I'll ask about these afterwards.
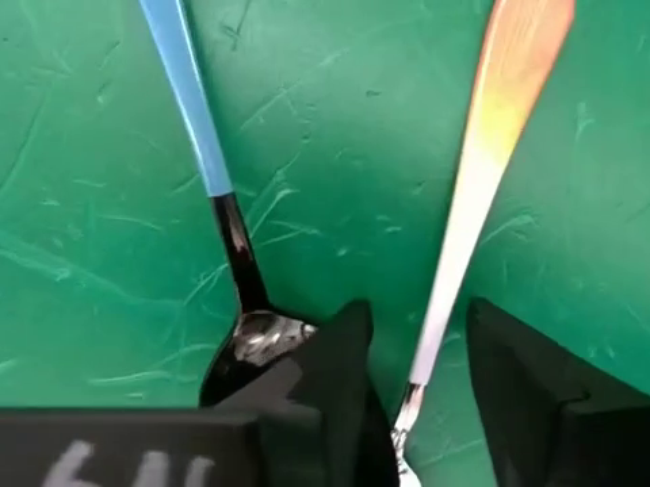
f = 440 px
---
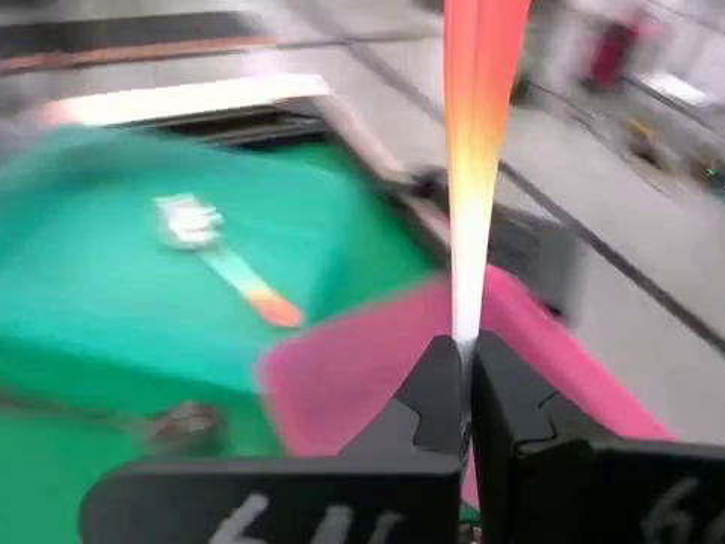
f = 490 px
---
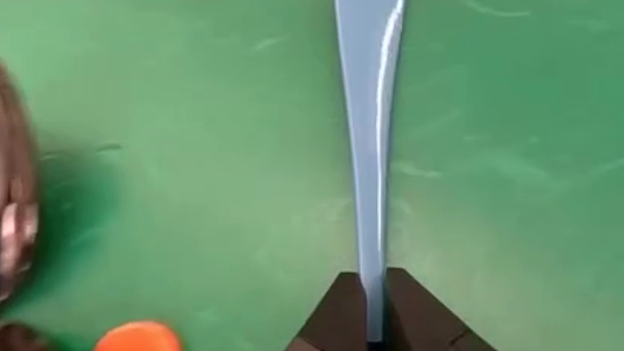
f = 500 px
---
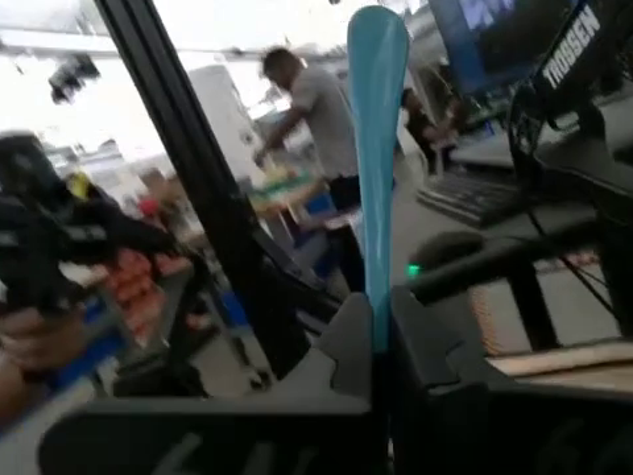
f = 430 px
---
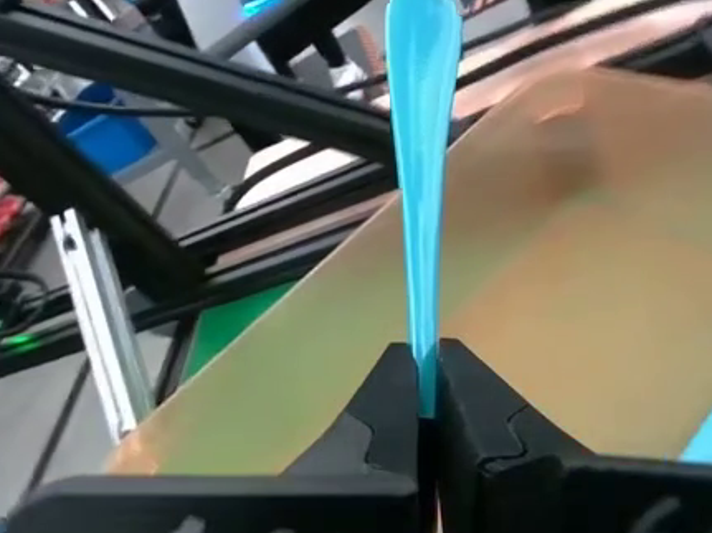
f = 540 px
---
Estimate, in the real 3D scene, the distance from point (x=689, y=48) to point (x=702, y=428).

19.8 centimetres

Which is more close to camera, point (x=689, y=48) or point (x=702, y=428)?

Point (x=702, y=428)

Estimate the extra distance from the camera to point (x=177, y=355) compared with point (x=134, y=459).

13.4 centimetres

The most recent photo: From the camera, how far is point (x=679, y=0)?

30.8 centimetres

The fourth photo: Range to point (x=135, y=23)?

33.5 centimetres

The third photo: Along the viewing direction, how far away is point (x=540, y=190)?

12.2 centimetres

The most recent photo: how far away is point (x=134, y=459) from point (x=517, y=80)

31.0 centimetres

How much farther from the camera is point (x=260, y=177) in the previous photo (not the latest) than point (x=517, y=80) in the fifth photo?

182.7 centimetres

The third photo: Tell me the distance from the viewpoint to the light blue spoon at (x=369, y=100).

13.6 centimetres

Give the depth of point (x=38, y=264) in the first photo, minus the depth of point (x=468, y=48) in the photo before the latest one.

-94.4 centimetres

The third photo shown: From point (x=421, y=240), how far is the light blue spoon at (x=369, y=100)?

4.0 centimetres

